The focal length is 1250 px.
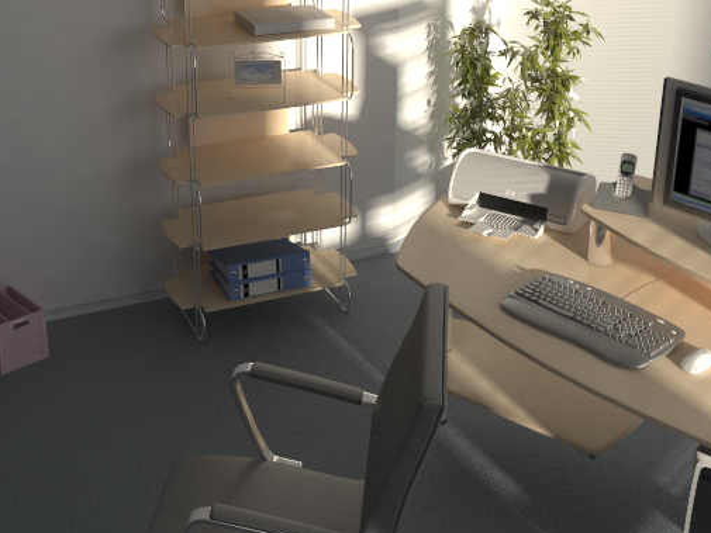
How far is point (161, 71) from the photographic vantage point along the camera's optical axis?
454cm

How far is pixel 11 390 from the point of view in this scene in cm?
435

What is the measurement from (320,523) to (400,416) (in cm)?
48

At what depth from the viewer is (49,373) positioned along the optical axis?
4446mm

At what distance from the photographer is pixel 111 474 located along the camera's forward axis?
3.94 m

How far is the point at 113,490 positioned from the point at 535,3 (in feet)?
8.38

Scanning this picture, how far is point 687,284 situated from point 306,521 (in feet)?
4.31

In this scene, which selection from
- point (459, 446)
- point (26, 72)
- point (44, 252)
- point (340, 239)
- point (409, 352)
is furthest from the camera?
point (340, 239)

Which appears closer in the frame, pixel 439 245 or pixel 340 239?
pixel 439 245

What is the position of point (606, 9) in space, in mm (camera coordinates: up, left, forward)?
(1083, -1056, 5158)

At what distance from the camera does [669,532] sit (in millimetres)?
3711

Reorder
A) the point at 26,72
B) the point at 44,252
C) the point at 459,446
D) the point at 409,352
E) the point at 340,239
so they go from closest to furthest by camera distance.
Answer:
the point at 409,352 → the point at 459,446 → the point at 26,72 → the point at 44,252 → the point at 340,239

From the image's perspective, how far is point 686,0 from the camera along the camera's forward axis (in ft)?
16.1

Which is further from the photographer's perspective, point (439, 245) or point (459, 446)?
point (459, 446)

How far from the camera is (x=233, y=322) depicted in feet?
15.6

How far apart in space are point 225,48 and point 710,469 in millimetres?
2420

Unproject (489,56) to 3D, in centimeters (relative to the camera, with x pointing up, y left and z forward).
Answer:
(87, -56, 514)

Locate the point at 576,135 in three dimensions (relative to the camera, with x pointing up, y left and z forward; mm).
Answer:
(580, -981, 5481)

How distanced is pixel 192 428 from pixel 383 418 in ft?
4.98

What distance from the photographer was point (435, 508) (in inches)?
150

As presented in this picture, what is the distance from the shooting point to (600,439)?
3634 millimetres

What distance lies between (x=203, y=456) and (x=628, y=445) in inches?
63.1

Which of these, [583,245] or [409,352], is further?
[583,245]
